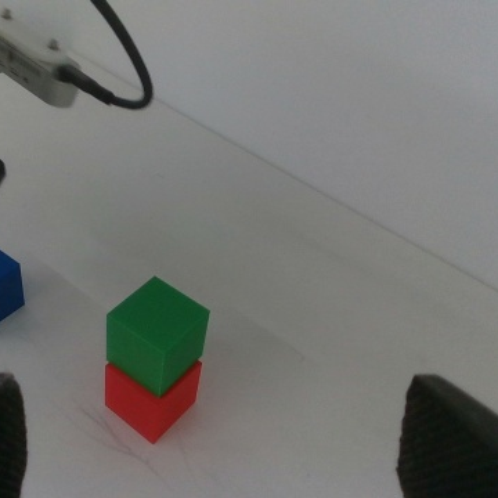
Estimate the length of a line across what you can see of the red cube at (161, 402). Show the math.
Actual span ≈ 6.8 cm
Edges: (105, 404), (194, 401)
Span in the image = √((194 - 105)² + (404 - 401)²) = 89 px
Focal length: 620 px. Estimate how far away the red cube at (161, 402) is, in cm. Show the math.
Depth = focal length × actual span / span in the image = 620 × 6.8 / 89 = 47.4 cm
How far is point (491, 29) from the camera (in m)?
0.515
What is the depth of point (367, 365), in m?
0.541
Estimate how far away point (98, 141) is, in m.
0.731
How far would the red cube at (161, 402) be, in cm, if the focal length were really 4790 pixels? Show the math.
Depth = focal length × actual span / span in the image = 4790 × 6.8 / 89 = 366.0 cm
